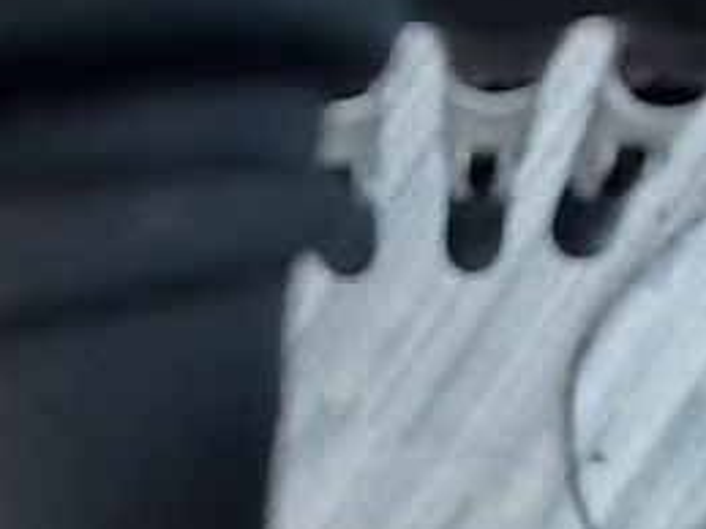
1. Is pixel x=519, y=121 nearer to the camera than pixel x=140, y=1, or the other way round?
Of pixel x=140, y=1 and pixel x=519, y=121, the one in front from the camera's view is pixel x=140, y=1.
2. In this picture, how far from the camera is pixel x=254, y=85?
Pixel x=254, y=85 appears at a camera distance of 5.2 cm.
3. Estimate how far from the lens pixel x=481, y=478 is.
From where the picture was taken, pixel x=481, y=478 is about 59.7 cm away.
